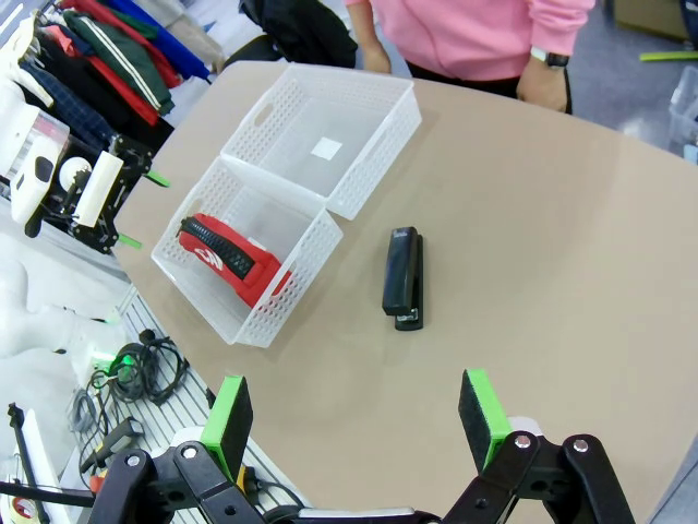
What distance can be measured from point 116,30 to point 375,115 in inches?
63.88

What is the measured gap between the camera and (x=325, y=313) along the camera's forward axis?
512 millimetres

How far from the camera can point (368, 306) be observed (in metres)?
0.488

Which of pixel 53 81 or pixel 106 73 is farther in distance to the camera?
pixel 106 73

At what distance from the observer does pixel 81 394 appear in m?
0.928

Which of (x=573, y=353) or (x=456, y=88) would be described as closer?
(x=573, y=353)

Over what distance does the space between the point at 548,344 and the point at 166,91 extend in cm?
193.3

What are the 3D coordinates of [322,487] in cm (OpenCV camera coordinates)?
(-3.2, 25.7, 41.8)

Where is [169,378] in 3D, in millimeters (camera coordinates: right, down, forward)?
(-401, 242, 797)

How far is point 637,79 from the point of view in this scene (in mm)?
1319

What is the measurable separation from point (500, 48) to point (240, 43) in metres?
3.553

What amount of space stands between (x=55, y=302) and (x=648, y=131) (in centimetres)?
279.2

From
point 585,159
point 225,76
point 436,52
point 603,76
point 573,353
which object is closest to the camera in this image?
point 573,353

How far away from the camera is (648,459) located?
0.274 metres

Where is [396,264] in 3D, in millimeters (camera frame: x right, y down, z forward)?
(51, -5, 436)

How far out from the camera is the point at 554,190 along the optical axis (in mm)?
429

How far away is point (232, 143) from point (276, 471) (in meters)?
0.565

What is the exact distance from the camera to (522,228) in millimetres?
432

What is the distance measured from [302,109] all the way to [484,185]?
15.69 inches

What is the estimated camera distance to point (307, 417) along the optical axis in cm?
46.4

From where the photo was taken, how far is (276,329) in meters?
0.528

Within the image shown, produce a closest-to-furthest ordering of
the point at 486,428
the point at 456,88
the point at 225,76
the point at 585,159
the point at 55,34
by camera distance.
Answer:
1. the point at 486,428
2. the point at 585,159
3. the point at 456,88
4. the point at 225,76
5. the point at 55,34

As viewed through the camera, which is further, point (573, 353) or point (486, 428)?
point (573, 353)
